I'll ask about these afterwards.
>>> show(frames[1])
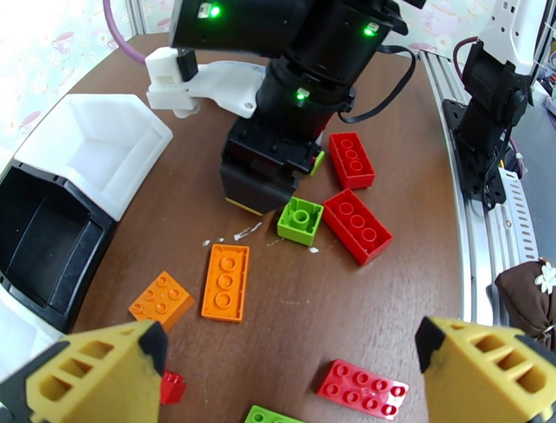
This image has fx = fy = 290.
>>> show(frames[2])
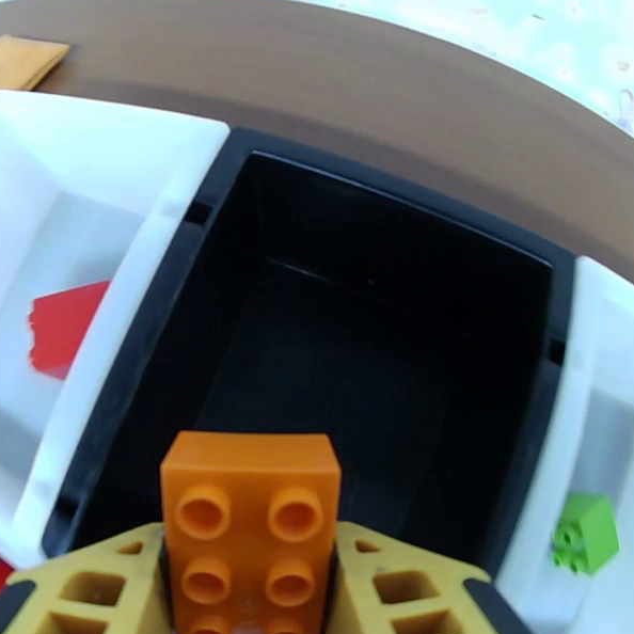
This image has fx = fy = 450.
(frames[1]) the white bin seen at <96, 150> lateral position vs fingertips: Left: 25.5 centimetres
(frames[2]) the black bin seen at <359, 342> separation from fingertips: 11.2 centimetres
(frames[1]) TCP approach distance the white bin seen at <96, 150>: 26.7 centimetres
